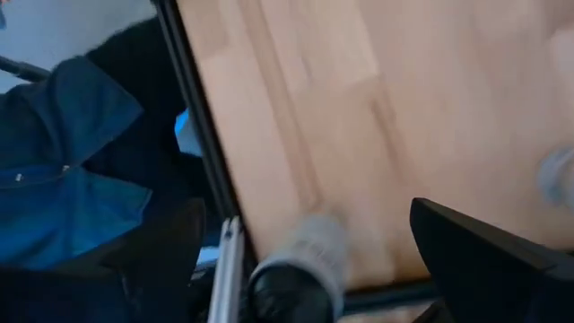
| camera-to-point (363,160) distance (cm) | 30 |
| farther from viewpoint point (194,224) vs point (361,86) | point (361,86) |
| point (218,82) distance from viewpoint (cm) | 35 |
